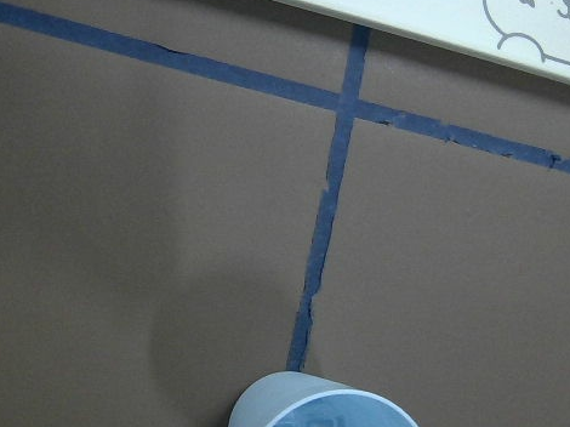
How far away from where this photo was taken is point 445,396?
0.304 metres

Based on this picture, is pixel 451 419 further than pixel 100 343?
Yes

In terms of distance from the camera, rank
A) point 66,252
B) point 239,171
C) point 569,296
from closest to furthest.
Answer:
1. point 66,252
2. point 239,171
3. point 569,296

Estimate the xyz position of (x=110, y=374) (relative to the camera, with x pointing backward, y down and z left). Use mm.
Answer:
(-264, 76, 83)

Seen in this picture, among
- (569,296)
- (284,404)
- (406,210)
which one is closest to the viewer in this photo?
(284,404)

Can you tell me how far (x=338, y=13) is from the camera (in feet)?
0.970

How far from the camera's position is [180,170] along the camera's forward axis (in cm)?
27.8

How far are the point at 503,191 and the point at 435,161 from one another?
0.044 m

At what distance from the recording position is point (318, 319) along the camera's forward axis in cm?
28.9

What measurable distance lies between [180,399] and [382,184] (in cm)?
15.1

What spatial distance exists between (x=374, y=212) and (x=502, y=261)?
8.0 cm

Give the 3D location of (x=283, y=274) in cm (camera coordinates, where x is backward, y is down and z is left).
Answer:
(-28.7, 3.1, 0.1)

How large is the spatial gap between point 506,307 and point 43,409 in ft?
0.805

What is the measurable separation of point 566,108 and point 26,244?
0.991ft

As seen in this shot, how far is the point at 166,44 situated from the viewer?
0.280 m

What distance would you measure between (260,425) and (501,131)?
0.214 meters

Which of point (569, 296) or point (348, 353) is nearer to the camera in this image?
point (348, 353)

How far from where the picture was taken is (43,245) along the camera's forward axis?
261 mm

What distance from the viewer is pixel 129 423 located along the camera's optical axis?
0.867 feet

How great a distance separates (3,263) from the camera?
10.08 inches

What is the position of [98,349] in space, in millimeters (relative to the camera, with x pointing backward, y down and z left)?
(-263, 65, 88)

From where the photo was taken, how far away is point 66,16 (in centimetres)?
27.0
